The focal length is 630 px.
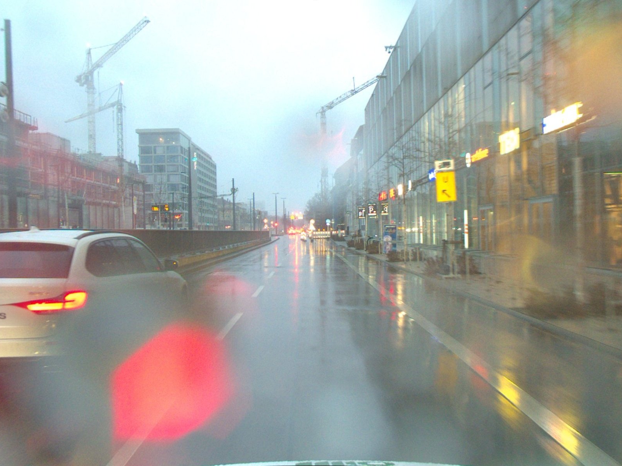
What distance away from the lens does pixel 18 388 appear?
4.65 m

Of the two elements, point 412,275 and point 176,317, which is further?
point 412,275

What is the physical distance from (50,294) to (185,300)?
4213 millimetres

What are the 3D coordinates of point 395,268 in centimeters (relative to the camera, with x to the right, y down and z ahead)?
(267, 107, 1974)

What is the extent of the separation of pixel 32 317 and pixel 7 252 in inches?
22.0

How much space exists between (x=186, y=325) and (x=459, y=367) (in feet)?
42.5

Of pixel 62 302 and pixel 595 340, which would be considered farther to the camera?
pixel 595 340

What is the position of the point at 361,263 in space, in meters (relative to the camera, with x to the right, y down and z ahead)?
(1.59, 0.91, 19.75)

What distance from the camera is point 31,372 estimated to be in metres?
4.73

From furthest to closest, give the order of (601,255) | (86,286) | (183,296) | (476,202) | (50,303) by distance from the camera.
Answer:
1. (476,202)
2. (601,255)
3. (183,296)
4. (86,286)
5. (50,303)

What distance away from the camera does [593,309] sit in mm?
11496

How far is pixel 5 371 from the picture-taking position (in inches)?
185

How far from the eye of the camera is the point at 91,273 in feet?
17.6

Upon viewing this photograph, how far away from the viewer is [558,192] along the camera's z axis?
21.1 metres

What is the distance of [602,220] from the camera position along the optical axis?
18.1 meters

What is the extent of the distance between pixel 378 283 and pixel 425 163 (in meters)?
3.88

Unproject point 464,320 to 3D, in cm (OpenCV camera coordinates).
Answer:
(470, 255, 1921)

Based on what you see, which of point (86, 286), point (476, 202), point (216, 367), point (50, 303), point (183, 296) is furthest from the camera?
point (476, 202)

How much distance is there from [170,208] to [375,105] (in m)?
43.8

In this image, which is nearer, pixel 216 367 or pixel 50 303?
pixel 50 303

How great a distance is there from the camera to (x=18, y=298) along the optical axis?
4657 millimetres

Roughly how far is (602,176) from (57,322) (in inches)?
671

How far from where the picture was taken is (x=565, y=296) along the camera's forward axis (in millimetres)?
11339
